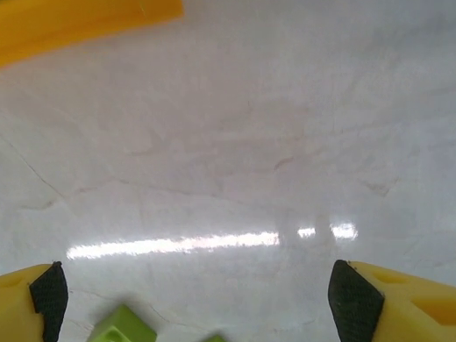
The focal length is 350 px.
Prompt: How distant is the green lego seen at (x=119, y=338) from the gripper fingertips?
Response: It measures 6 inches.

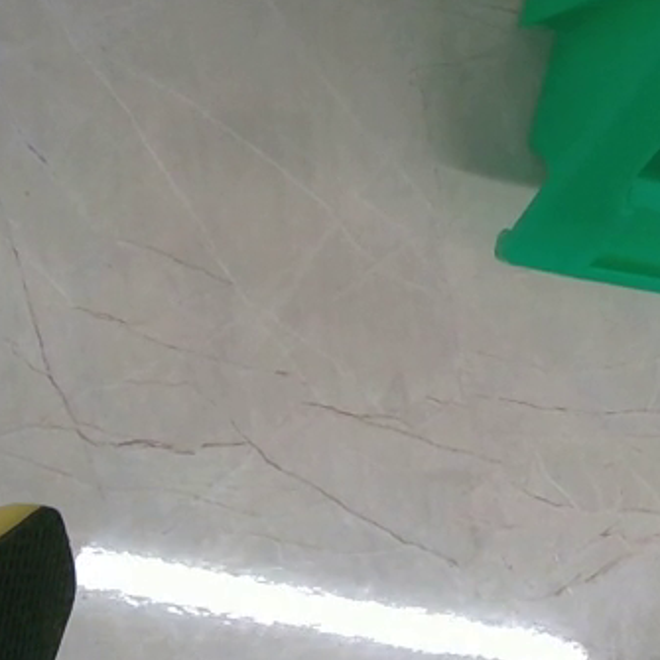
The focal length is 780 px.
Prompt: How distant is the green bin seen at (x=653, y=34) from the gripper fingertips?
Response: It measures 3 inches.

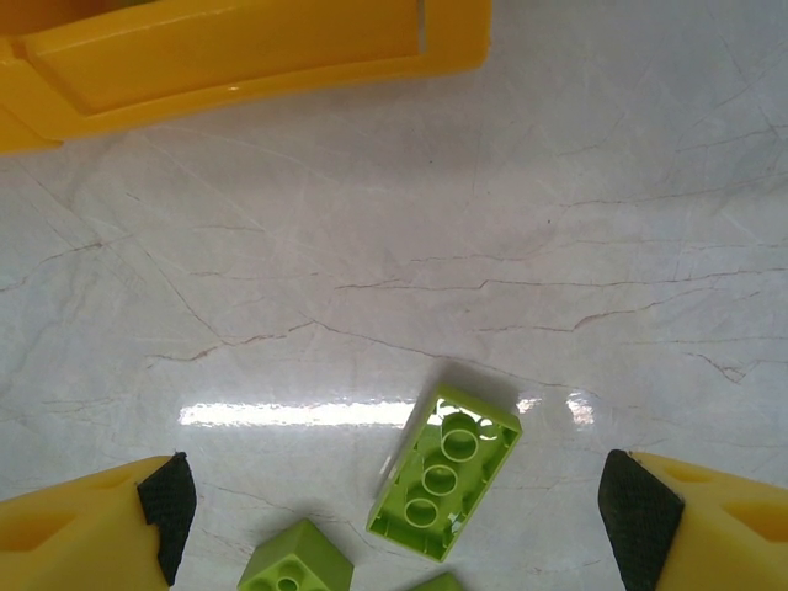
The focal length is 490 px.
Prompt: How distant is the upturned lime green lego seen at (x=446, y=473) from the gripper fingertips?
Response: It measures 4 inches.

